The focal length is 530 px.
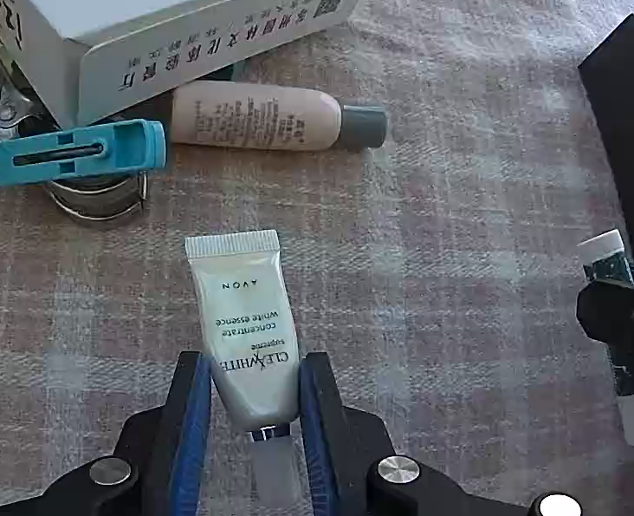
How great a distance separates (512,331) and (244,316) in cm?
10.7

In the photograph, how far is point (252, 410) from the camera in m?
0.12

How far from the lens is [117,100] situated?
0.435ft

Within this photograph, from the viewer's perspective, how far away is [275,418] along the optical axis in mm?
115

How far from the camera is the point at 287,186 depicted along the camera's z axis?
174 mm

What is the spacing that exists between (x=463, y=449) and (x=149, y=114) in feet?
0.49

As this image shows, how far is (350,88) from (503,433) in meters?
0.14

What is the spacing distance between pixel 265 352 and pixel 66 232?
76 mm

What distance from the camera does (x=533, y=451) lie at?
0.17 metres

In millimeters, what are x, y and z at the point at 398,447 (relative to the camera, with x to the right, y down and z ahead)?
(26, 59, 159)

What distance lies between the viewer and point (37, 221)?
0.483 feet

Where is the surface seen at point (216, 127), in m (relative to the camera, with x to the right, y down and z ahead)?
(-0.030, -0.040, 0.158)

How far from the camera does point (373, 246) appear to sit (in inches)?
6.95

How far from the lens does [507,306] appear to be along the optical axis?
18.5 centimetres

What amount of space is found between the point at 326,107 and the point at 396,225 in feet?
0.15

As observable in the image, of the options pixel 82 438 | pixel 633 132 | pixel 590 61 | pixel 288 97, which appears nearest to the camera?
pixel 82 438

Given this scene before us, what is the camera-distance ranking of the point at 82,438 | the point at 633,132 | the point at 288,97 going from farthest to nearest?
the point at 633,132, the point at 288,97, the point at 82,438

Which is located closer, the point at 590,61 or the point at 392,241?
the point at 392,241

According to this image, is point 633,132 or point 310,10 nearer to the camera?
point 310,10

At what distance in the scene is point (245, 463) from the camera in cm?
14.5

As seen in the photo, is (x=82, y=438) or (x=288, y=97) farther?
(x=288, y=97)

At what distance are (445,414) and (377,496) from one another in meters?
0.10

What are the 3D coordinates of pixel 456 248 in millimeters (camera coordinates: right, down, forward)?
(50, -3, 186)
